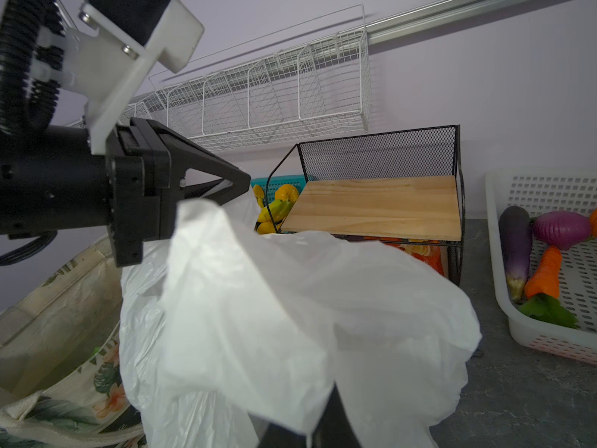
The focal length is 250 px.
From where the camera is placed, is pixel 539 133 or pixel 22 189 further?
pixel 539 133

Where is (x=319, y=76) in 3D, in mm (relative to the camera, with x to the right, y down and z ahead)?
(47, -301, 534)

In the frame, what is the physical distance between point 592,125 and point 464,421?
52.3cm

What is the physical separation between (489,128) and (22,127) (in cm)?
64.8

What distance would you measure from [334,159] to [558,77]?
400mm

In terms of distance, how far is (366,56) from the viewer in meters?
0.447

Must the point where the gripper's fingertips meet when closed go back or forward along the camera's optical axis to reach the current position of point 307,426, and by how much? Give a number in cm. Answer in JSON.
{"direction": "back", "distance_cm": 3.0}

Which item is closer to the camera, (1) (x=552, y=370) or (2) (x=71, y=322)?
(1) (x=552, y=370)

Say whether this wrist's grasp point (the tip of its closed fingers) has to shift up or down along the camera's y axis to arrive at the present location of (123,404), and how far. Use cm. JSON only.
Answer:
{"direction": "down", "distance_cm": 16.3}

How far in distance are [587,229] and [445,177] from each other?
246 millimetres

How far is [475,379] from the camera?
0.356 metres

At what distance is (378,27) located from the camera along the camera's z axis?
42.3cm

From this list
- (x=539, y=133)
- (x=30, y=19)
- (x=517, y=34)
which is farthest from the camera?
(x=539, y=133)

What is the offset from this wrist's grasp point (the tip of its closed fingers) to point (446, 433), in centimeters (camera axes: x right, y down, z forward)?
(19.0, 20.6, 23.0)

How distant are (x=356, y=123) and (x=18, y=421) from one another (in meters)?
0.517

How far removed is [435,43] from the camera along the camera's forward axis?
43.3cm

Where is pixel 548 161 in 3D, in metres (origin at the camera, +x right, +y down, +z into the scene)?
(0.506, -0.119, 0.484)

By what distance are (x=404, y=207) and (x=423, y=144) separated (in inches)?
4.48

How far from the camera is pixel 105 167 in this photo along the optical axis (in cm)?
14.6

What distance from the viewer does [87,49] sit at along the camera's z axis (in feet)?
0.407

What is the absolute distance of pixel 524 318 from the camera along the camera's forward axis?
0.965 ft

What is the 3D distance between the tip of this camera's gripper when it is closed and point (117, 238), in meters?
0.120

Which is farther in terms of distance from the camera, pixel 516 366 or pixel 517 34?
pixel 517 34

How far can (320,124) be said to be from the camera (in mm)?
439

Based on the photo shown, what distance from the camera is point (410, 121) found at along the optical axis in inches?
20.93

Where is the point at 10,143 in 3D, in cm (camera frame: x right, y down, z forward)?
(-13.9, -3.7, 12.6)

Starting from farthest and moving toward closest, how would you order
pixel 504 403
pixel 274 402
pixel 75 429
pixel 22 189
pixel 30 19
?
pixel 504 403 → pixel 75 429 → pixel 22 189 → pixel 30 19 → pixel 274 402
